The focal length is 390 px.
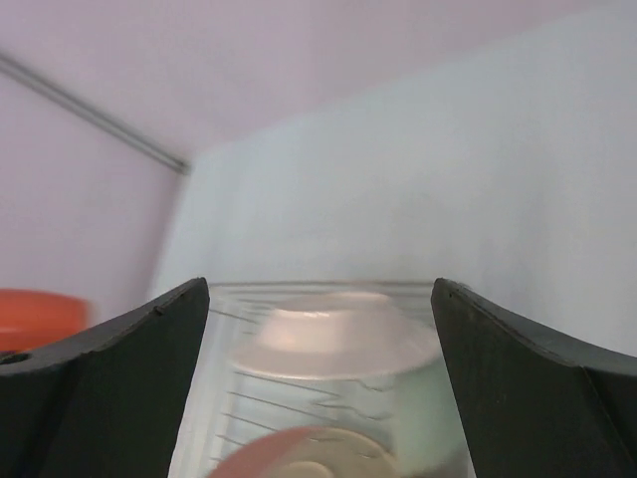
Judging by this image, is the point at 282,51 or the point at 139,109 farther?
the point at 139,109

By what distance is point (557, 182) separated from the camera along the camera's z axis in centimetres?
43.0

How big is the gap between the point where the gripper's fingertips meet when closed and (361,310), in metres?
0.22

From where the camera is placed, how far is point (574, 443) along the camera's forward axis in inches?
2.62

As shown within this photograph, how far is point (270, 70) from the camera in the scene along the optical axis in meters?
0.64

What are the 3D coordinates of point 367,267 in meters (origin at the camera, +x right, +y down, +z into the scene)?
(0.062, 0.036, 0.546)

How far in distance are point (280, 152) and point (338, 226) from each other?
26.3cm

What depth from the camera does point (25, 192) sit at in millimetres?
749

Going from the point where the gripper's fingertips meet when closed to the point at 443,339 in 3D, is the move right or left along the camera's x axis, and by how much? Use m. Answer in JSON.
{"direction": "right", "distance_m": 0.044}

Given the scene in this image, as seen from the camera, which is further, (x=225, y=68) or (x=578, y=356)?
(x=225, y=68)

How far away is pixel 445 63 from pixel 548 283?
372 millimetres

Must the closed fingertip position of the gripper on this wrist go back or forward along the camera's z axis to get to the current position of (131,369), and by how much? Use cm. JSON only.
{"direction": "back", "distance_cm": 5.9}

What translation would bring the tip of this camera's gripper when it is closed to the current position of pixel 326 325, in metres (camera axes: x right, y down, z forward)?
(0.005, 0.057, 0.197)

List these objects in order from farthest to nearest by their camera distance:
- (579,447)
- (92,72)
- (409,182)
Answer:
(92,72), (409,182), (579,447)

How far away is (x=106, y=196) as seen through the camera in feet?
2.84

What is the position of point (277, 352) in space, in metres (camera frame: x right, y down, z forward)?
(-0.040, 0.096, 0.339)

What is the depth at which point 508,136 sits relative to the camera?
19.25 inches

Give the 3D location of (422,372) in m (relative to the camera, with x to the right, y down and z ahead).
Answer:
(0.090, 0.118, 0.349)

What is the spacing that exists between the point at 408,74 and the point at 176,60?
1.265 ft

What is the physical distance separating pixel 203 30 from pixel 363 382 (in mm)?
555

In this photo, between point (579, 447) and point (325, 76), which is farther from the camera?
point (325, 76)

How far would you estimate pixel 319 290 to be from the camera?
58.0 centimetres

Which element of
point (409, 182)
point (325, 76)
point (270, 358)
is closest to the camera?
point (270, 358)

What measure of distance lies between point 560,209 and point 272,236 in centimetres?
45.1

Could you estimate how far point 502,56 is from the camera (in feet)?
1.77

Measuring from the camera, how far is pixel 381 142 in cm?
62.2

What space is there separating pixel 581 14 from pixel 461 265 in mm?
353
